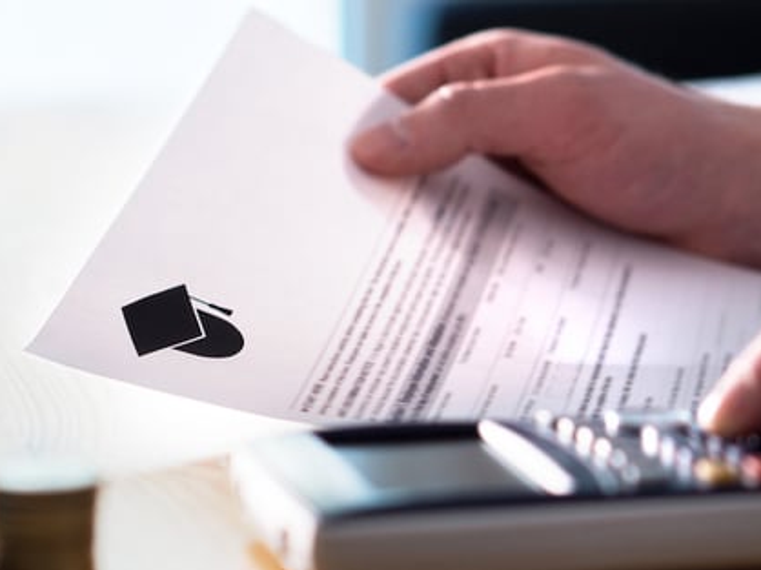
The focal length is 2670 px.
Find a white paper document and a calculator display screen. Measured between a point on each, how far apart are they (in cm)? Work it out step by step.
White paper document: pixel (379, 270), depth ~ 73.1 cm
Calculator display screen: pixel (405, 476), depth ~ 52.9 cm
Offset in the image plane ~ 4.6 cm
Depth offset = 73.1 - 52.9 = 20.2 cm
Total distance = sqrt(offset in the image plane**2 + depth offset**2) = sqrt(4.6**2 + 20.2**2) = 20.7 cm
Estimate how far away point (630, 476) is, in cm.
52.5
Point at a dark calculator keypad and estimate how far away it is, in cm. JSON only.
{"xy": [754, 456], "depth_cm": 54.1}
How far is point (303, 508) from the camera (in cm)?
51.0
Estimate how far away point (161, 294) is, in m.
0.682
